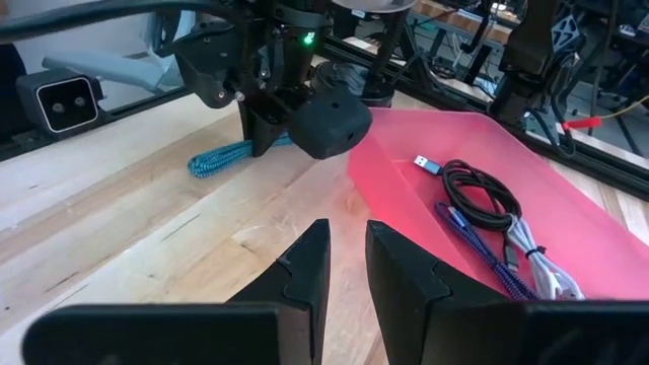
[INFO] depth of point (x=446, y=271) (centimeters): 7.1
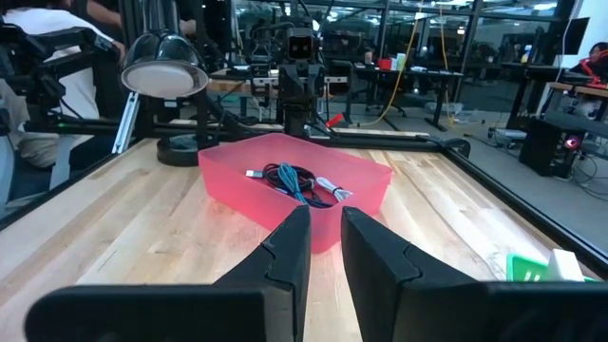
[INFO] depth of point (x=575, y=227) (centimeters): 202.4
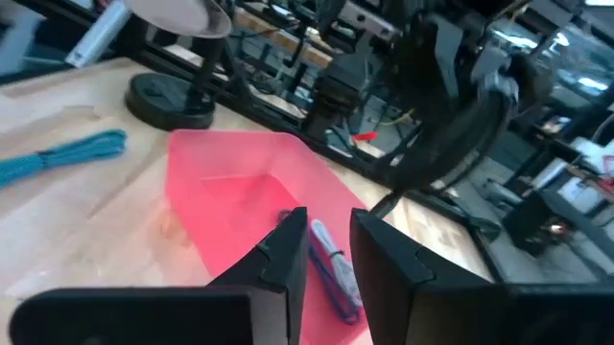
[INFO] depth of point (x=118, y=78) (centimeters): 47.9
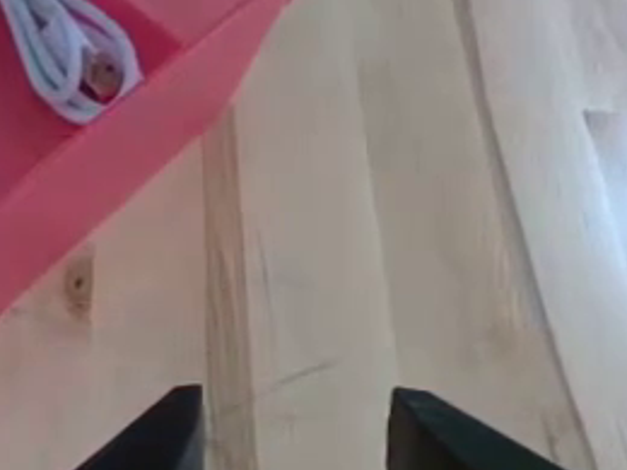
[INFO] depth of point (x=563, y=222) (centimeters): 27.4
